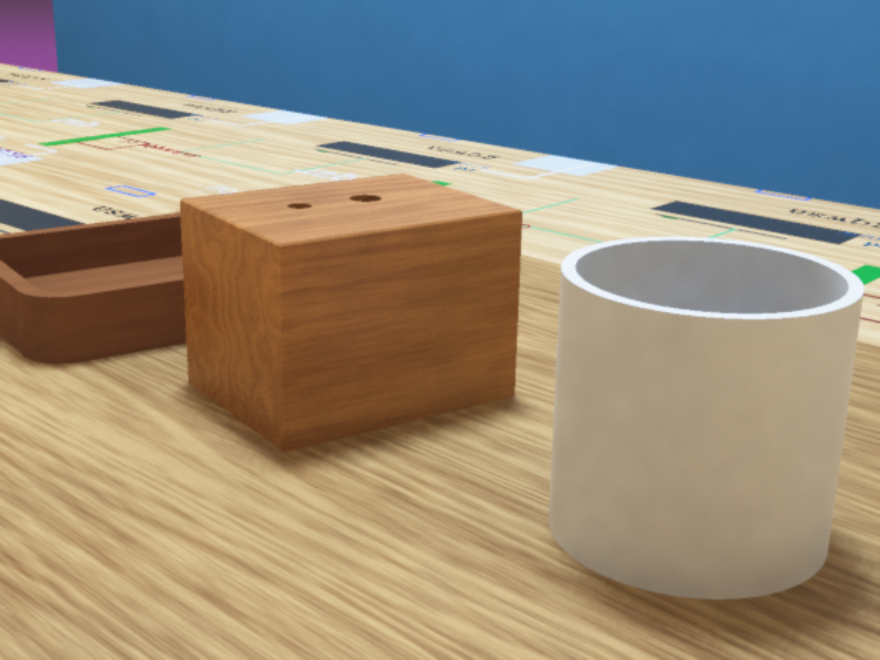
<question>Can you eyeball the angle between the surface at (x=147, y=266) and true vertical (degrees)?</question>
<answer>88 degrees</answer>
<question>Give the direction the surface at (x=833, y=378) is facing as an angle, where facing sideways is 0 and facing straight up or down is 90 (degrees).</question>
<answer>0 degrees</answer>
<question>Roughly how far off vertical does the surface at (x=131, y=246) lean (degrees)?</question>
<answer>0 degrees</answer>
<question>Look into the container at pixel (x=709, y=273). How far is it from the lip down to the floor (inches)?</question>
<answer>2.1 in</answer>
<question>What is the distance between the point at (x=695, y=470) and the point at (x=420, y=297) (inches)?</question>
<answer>3.9 in</answer>
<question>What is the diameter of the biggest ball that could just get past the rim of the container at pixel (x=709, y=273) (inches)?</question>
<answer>2.0 in</answer>
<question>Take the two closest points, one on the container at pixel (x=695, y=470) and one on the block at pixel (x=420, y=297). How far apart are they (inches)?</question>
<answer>1.9 in</answer>
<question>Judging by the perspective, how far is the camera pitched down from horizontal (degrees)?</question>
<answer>18 degrees</answer>
